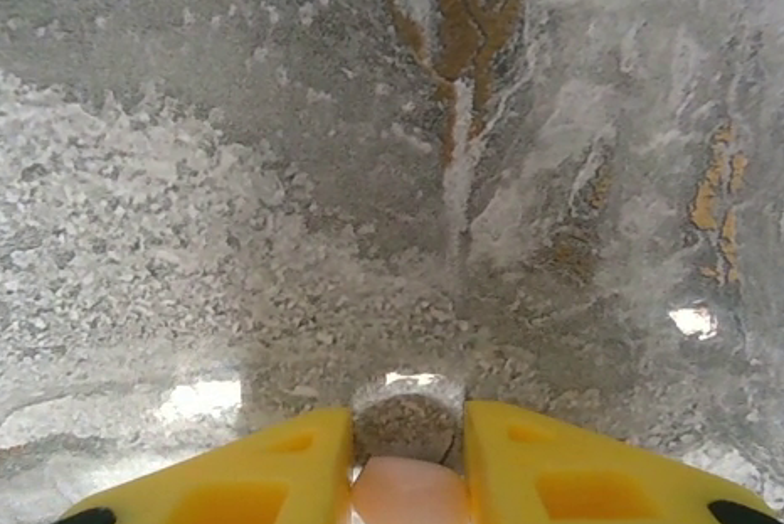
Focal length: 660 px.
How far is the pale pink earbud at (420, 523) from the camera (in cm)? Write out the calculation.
True size ≈ 1.4 cm
Endpoints: (365, 523), (466, 523)
Size in pixels = 466 - 365 = 101 px
Distance = focal length · true size / size in pixels = 660 · 1.4 / 101 = 9.1 cm
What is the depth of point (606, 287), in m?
0.085
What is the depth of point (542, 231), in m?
0.083
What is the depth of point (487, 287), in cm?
8.6
